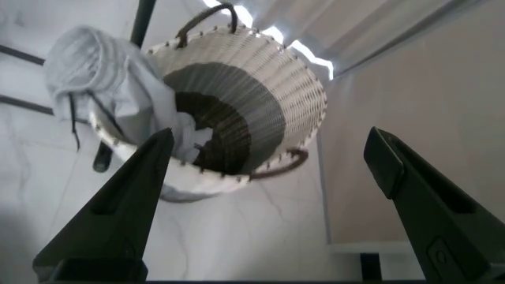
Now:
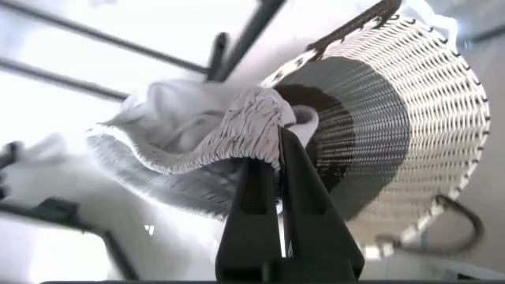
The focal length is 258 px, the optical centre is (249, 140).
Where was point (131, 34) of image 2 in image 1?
[41, 50]
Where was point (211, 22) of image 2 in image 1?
hidden
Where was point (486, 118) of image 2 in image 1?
[325, 102]
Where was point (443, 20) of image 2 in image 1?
[321, 61]
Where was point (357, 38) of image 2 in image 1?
[224, 42]
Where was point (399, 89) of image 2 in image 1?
[272, 90]
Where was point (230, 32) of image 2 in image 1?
hidden
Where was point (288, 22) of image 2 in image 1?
hidden
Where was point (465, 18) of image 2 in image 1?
[336, 61]
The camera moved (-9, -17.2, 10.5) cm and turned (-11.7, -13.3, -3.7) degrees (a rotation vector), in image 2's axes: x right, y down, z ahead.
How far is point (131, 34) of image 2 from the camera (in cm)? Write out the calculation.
Same point in image 1: (41, 50)
Lens distortion: small
Without the rotation = (41, 50) rotated by (11.7, 13.3, 3.7) degrees = (119, -7)
Disparity in y = -7 - 34 = -41 px
Pixels from centre = -7 - 140 = -147 px
Depth = (focal length * move down - pixels from centre * move ahead) / disparity = (258 * (-17.2) - (-147) * 10.5) / (-41) = (-4437.6 - (-1543.5)) / (-41) = -2894.1 / (-41) = 70.6 cm
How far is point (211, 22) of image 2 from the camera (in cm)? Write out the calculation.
Same point in image 1: hidden, so can't triangulate
Depth by eye: about 78.0 cm
